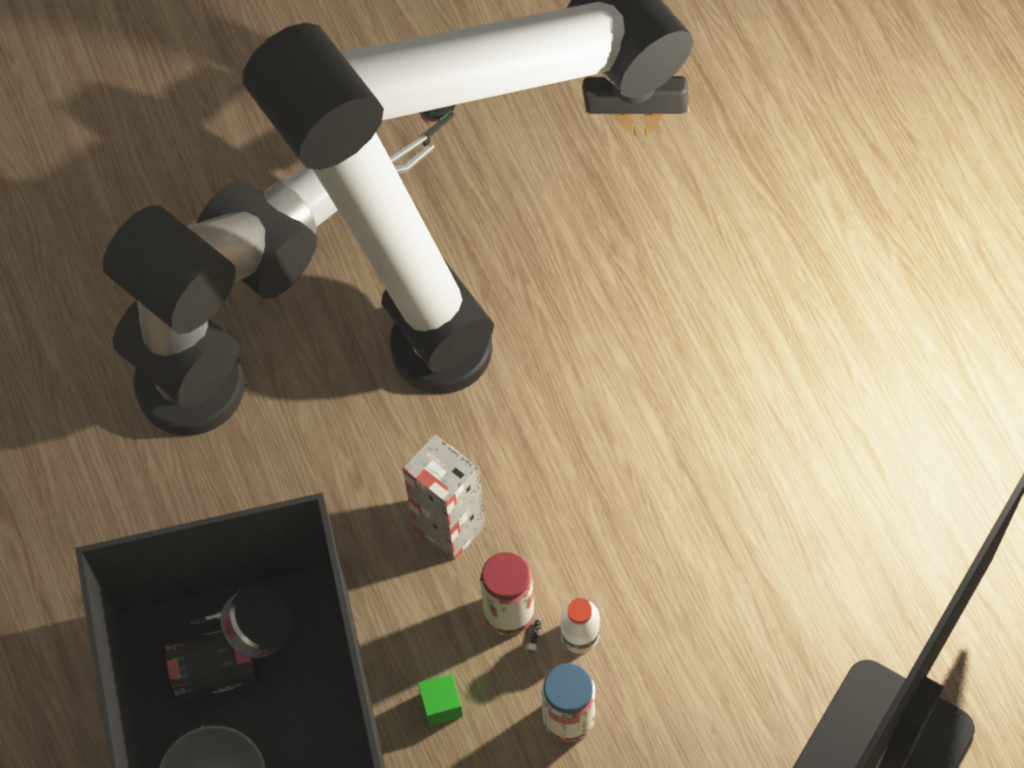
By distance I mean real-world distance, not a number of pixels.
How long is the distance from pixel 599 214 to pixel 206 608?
2.506ft

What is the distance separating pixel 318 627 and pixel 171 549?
0.235 metres

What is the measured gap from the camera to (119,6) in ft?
10.602

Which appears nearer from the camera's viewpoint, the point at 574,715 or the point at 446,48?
the point at 446,48

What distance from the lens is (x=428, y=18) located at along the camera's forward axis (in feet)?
10.523

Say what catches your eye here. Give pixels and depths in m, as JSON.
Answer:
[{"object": "bolt", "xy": [534, 638], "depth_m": 2.788}, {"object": "bottle", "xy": [579, 625], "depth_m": 2.720}]

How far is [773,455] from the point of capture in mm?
2899

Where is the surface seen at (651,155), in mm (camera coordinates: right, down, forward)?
(195, -319, 3099)

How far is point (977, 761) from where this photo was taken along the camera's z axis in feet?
8.915

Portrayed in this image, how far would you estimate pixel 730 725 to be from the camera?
2.746m

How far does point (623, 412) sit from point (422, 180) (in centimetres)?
45.0

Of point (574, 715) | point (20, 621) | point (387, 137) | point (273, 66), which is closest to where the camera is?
point (273, 66)

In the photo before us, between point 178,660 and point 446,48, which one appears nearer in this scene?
point 446,48

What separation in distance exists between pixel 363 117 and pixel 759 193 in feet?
3.055

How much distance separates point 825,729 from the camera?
2.730 meters

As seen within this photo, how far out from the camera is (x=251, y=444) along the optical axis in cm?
292.7

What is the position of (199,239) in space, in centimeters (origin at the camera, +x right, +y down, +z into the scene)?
(-37.9, -17.5, 269.1)

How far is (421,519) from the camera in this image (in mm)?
2813
